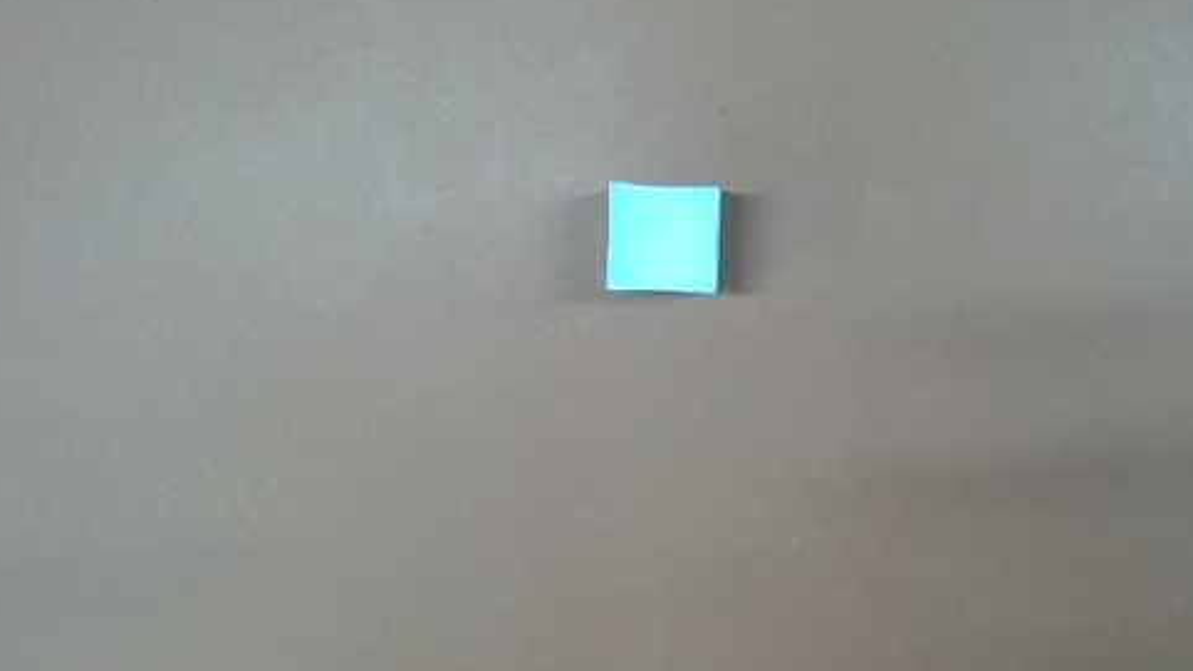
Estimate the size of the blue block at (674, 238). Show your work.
Actual span ≈ 6.0 cm
Opposite edges: (610, 237), (719, 240)
Apparent span = sqrt((719 - 610)^2 + (240 - 237)^2) = 109 px
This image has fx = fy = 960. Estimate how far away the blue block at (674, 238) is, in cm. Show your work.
Distance from the camera = focal length * actual span / apparent span = 960 * 6.0 / 109 = 52.8 cm
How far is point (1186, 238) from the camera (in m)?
0.58
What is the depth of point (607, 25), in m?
0.56
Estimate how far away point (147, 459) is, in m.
0.63
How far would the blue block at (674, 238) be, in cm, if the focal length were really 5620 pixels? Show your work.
Distance from the camera = focal length * actual span / apparent span = 5620 * 6.0 / 109 = 309.4 cm
